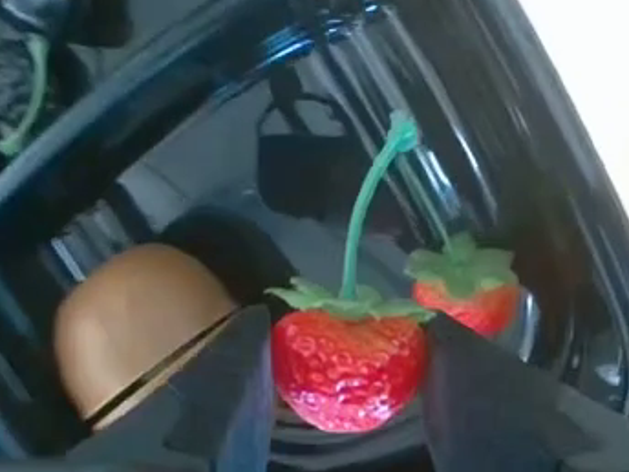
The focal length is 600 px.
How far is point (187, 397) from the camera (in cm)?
6.9
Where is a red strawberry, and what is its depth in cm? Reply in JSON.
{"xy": [350, 354], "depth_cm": 9.6}
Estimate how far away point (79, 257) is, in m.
0.178
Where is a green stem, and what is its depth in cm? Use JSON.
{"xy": [403, 128], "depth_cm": 15.4}
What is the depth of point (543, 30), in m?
0.147
